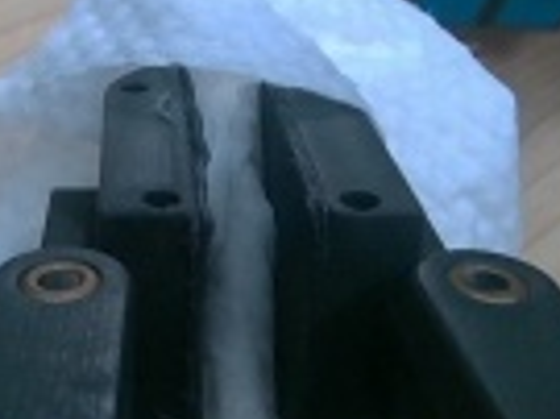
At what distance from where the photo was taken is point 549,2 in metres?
0.193

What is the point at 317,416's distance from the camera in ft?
0.275

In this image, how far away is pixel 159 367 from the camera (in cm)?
8.0

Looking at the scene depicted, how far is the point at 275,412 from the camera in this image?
3.46 inches

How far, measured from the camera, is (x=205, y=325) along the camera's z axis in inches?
3.44

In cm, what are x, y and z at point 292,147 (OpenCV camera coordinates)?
(0.1, -0.6, 8.6)

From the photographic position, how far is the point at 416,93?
0.104 meters

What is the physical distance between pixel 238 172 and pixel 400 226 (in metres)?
0.023

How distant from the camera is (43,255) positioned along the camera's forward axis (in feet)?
0.236

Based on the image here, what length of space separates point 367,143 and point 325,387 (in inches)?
0.91

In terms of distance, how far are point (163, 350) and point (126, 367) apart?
0.057 ft

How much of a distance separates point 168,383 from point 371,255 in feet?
0.068

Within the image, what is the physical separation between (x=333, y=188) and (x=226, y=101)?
0.076ft

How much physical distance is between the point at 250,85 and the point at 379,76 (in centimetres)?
1.5

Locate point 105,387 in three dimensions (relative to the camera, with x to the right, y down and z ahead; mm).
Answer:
(-12, 12, 60)

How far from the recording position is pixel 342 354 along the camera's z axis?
3.21 inches

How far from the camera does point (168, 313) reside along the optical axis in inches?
3.10

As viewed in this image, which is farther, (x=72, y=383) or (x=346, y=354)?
(x=346, y=354)

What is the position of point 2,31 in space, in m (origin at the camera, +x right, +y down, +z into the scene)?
(-0.064, -0.041, 0.198)
